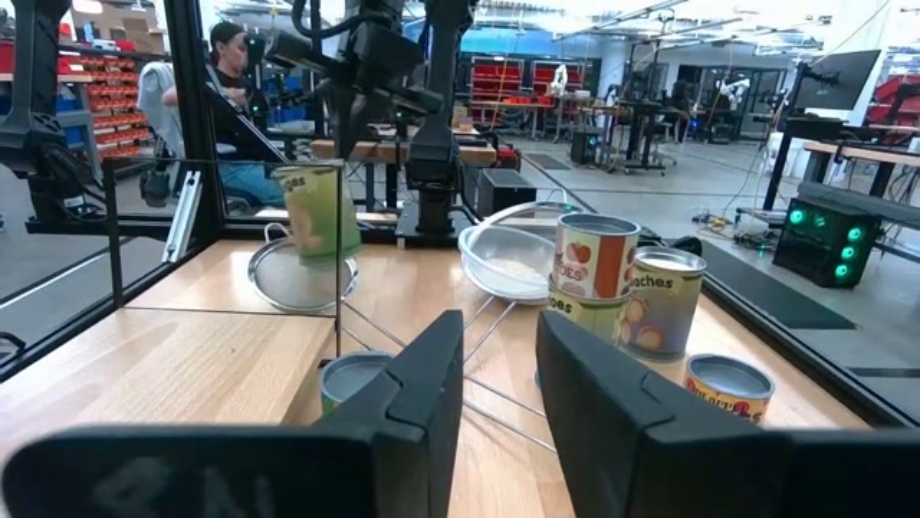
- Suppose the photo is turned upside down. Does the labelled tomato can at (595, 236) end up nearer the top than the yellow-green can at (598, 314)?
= no
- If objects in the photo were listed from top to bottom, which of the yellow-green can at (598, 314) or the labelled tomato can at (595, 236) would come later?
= the yellow-green can
